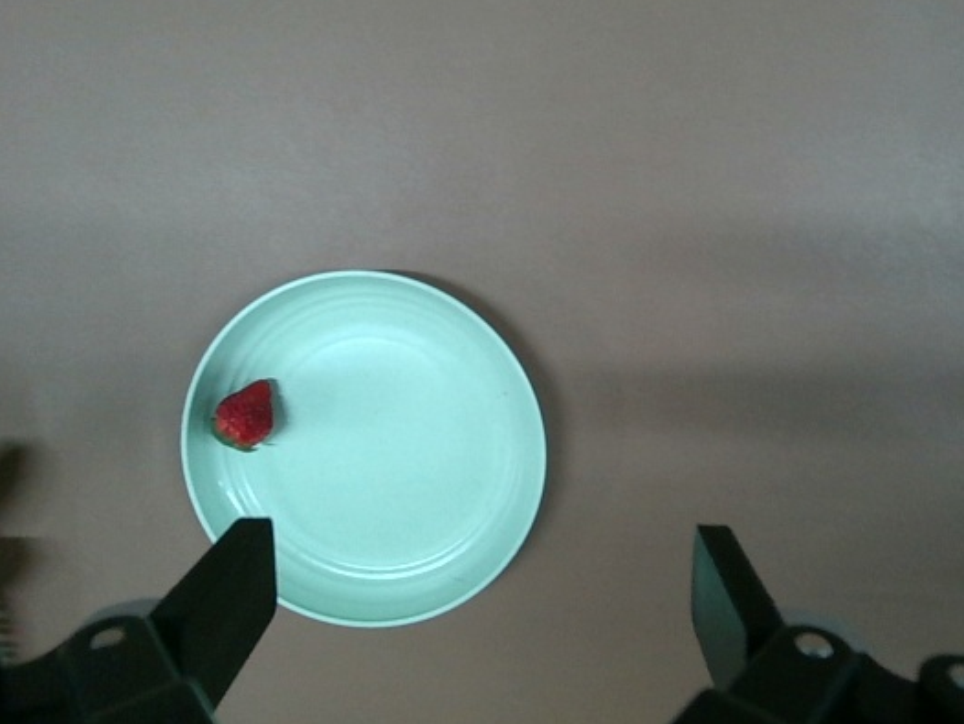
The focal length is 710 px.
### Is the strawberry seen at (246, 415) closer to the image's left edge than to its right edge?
Yes.

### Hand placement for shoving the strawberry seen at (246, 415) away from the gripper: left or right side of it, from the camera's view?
Right.

